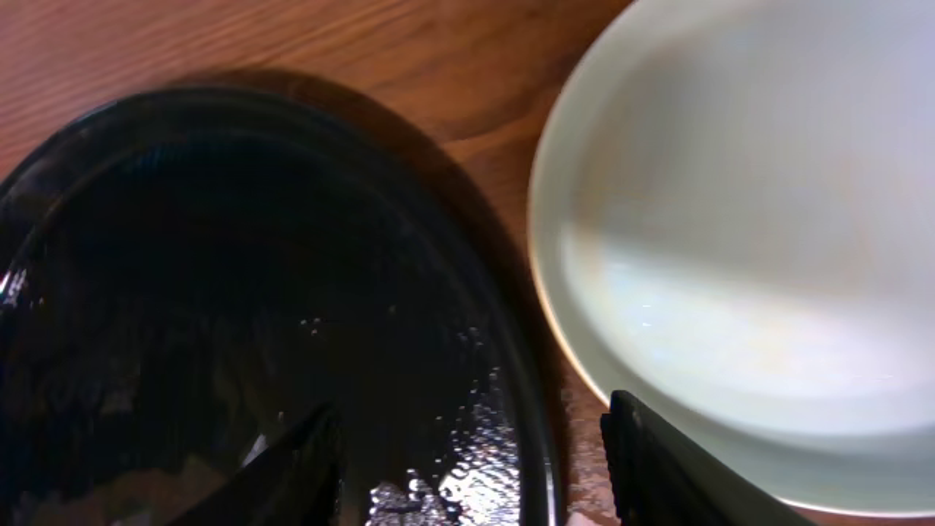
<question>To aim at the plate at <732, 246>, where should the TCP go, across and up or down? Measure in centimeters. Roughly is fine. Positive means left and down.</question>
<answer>-10, +0</answer>
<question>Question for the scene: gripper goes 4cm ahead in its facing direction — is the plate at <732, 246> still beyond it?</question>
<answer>yep</answer>
